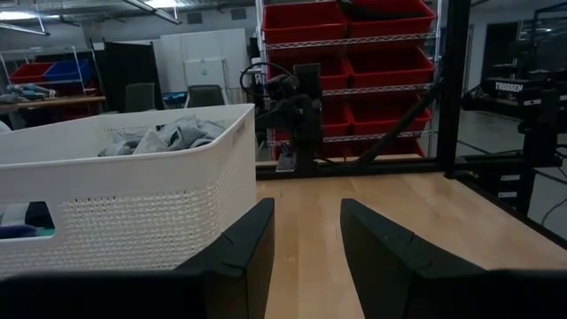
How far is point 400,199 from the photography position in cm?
59.7

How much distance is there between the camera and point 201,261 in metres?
0.062

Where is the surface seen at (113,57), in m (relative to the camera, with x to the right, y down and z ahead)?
(-2.046, -1.254, 3.386)

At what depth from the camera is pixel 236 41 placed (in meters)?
4.276

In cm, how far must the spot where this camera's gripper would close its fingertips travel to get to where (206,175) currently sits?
9.0

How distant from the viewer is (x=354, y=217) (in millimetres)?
90

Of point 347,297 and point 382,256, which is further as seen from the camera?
point 347,297

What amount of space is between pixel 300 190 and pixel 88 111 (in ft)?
11.965

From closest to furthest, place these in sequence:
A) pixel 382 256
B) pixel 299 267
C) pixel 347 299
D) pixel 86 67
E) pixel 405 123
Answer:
pixel 382 256 → pixel 347 299 → pixel 299 267 → pixel 405 123 → pixel 86 67

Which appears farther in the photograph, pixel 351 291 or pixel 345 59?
pixel 345 59

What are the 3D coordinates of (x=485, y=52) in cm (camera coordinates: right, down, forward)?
(330.1, -180.8, 467.5)

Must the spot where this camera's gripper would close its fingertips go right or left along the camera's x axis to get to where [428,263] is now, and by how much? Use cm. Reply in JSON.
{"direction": "right", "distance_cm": 2.0}

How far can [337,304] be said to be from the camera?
33.5cm

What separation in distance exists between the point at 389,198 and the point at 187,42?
438.0 cm

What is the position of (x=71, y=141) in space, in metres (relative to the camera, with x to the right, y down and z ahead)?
(-0.342, -0.034, 0.453)

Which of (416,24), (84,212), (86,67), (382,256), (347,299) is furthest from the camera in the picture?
(86,67)

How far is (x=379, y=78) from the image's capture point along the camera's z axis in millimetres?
1995

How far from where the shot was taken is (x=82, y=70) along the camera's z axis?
343.6 cm

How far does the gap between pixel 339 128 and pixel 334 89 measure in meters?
0.284

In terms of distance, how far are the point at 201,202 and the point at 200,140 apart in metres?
0.146

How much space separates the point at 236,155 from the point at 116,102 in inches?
145.41

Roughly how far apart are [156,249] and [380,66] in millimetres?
2137

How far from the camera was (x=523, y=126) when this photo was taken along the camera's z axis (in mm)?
743

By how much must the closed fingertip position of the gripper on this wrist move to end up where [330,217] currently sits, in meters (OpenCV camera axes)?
(0.074, 0.085, 0.434)

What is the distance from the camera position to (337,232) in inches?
19.22

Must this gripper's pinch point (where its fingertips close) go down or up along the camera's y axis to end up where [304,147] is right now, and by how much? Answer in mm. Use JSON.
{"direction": "up", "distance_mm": 58}

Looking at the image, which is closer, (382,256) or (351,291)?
(382,256)
